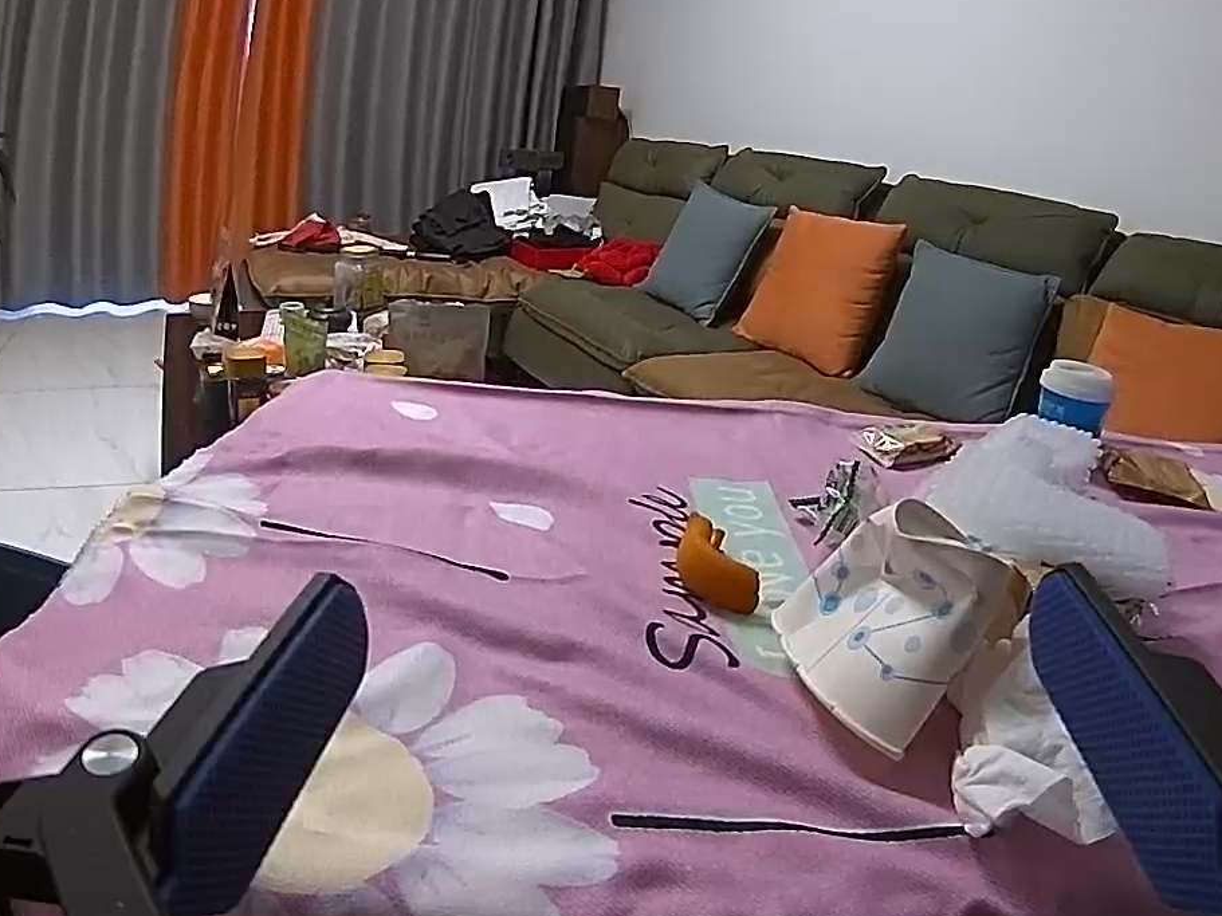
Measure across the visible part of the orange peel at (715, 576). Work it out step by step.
Real span ≈ 4.5 cm
Edges: (680, 537), (749, 614)
Span in the image = √((749 − 680)² + (614 − 537)²) = 103 px
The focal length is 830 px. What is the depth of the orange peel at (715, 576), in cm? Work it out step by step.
Depth = focal length × real span / span in the image = 830 × 4.5 / 103 = 36.3 cm
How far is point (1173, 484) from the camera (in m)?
0.507
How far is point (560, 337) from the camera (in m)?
2.286
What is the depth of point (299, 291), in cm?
207.9
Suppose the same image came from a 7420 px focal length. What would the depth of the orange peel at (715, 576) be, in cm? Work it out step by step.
Depth = focal length × real span / span in the image = 7420 × 4.5 / 103 = 324.2 cm
